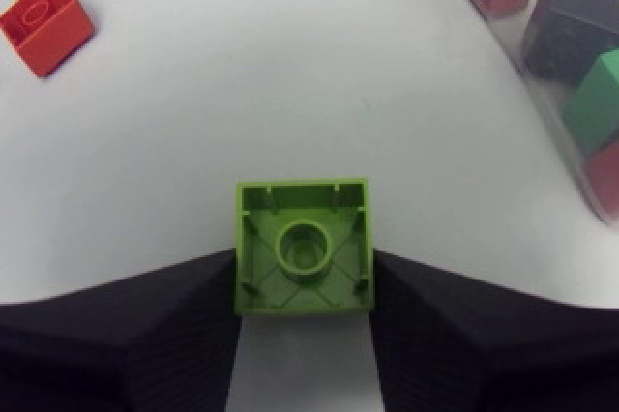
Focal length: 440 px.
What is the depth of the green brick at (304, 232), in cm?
11.0
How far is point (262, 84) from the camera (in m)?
0.15
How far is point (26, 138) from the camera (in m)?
0.14
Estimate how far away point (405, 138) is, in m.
0.14
